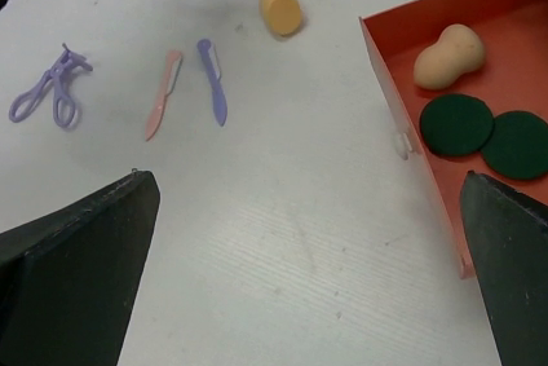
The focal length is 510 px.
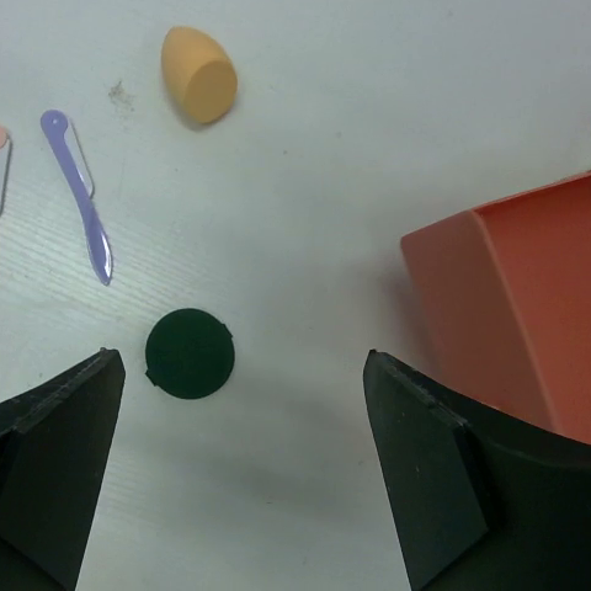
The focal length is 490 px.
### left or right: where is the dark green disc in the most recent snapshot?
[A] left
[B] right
A

